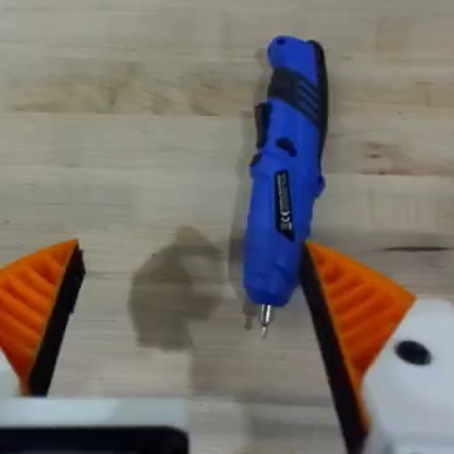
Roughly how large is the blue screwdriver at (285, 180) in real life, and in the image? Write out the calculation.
Physical size ≈ 20.0 cm
Endpoints: (276, 306), (297, 40)
Apparent size = sqrt((297 - 276)^2 + (306 - 40)^2) = 267 px
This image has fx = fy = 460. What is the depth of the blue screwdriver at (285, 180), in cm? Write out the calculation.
Depth = focal length * physical size / apparent size = 460 * 20.0 / 267 = 34.5 cm
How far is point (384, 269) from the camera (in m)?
0.363
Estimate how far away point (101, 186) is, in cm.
37.9
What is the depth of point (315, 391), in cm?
35.4
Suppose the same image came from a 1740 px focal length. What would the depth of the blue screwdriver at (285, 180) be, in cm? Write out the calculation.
Depth = focal length * physical size / apparent size = 1740 * 20.0 / 267 = 130.3 cm
